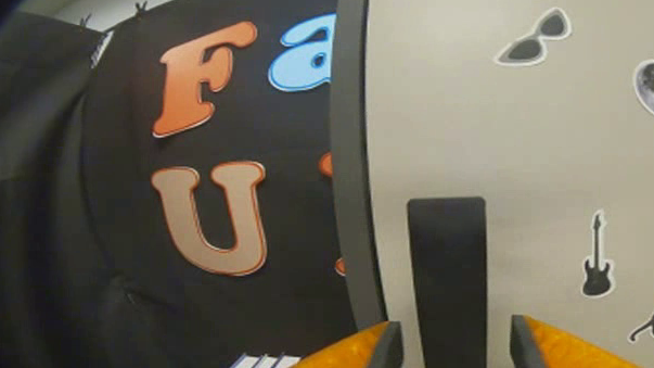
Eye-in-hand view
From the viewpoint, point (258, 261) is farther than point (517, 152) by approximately 577 mm.
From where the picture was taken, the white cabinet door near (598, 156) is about 139 mm away.
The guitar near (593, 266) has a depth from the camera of 145 mm.
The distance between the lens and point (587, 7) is 131 mm.
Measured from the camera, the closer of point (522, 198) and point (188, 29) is point (522, 198).
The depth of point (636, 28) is 122 mm.
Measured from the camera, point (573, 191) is 145 mm away.
